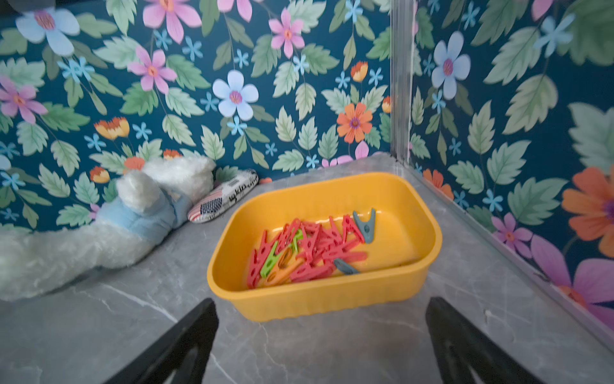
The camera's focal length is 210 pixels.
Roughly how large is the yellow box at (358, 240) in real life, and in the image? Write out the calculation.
Actual size: about 24.0 cm
Edges: (209, 263), (439, 228)
Apparent size = sqrt((439 - 209)^2 + (263 - 228)^2) = 233 px
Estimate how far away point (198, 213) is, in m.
0.396
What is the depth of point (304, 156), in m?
0.513
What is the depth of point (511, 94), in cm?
26.4
